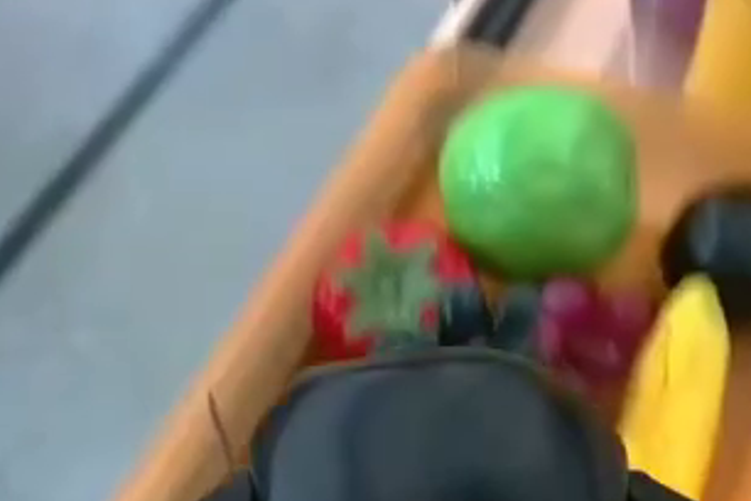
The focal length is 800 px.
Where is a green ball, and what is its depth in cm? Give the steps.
Position in the image: (536, 173)
Edge pixels: (438, 181), (636, 181)
Size in the image = 636 - 438 = 198 px
Physical size ≈ 7.5 cm
Distance from the camera = focal length * physical size / size in the image = 800 * 7.5 / 198 = 30.3 cm
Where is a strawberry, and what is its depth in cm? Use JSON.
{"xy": [379, 295], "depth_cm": 28.4}
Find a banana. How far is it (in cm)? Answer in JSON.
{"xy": [678, 381], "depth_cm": 27.1}
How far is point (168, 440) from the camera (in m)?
0.28
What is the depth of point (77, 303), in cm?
153.3
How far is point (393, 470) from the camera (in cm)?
8.8
